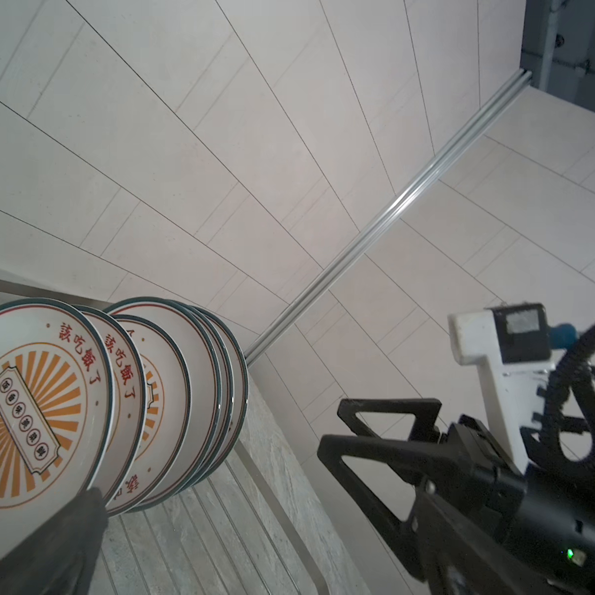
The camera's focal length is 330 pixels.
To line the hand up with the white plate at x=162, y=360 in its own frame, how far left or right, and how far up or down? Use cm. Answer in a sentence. The sideways and vertical offset from the gripper's axis to the white plate at x=162, y=360 is 9.6cm to the left and 10.0cm down.
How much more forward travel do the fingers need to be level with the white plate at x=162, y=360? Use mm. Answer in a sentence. The white plate at x=162, y=360 lies ahead of the gripper tips, along the gripper axis, by 223mm.
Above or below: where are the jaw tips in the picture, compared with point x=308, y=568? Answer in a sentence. In the picture, the jaw tips are above point x=308, y=568.
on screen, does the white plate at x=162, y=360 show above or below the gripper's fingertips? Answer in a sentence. The white plate at x=162, y=360 appears above the gripper's fingertips in the image.
